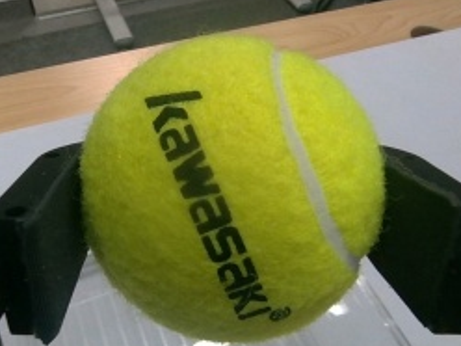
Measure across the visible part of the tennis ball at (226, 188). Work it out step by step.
Real span ≈ 6.6 cm
Opposite edges: (84, 188), (383, 188)
Apparent span = 383 - 84 = 299 px
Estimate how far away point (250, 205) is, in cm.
7.5
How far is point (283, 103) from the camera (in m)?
0.08
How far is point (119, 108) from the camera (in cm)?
8.4
